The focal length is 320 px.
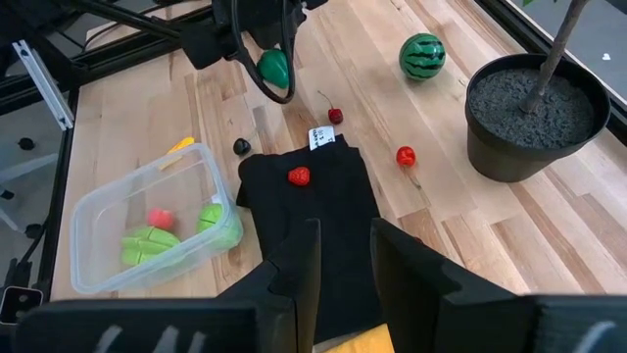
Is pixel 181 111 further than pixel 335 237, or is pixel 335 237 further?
pixel 181 111

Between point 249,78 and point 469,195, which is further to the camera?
point 249,78

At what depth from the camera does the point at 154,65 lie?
60.7 cm

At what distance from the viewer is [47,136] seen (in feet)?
5.926

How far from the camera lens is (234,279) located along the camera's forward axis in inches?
14.68

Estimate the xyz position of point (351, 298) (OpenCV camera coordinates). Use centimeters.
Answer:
(3.2, 12.4, 32.4)

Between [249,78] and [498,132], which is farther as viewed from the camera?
[249,78]

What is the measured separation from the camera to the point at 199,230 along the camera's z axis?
1.214 ft

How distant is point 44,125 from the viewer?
186.6 cm

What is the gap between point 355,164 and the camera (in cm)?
40.9

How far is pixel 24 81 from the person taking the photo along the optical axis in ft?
2.057

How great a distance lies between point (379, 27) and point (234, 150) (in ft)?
1.062

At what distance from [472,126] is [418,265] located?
0.947 ft

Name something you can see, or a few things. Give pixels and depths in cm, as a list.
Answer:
- pepper (274,67): 37.0 cm

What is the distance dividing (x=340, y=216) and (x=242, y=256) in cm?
12.9

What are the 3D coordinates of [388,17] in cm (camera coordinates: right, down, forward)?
(11.8, -27.7, 54.9)

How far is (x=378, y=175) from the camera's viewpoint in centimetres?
40.4

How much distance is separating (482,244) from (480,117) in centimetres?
13.5
